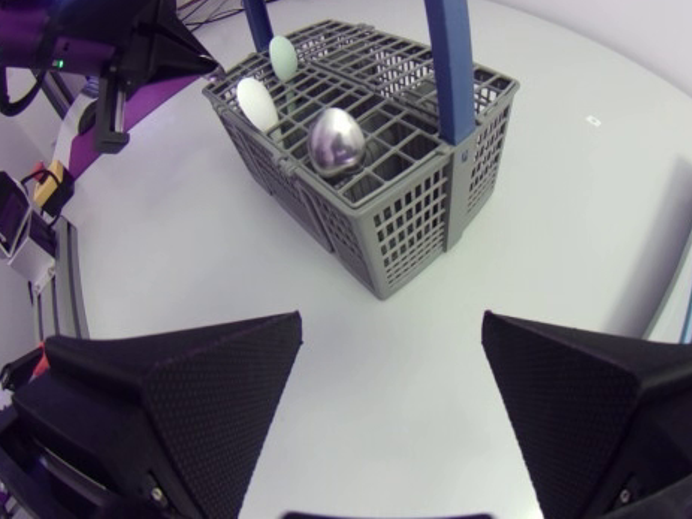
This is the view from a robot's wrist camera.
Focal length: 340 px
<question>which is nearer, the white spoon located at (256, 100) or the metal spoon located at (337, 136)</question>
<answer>the metal spoon</answer>
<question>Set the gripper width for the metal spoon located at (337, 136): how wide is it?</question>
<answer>2.7 cm</answer>
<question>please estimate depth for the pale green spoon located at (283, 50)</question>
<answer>21.2 cm</answer>
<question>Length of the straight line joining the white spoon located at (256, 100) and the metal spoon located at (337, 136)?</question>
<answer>7.0 cm</answer>
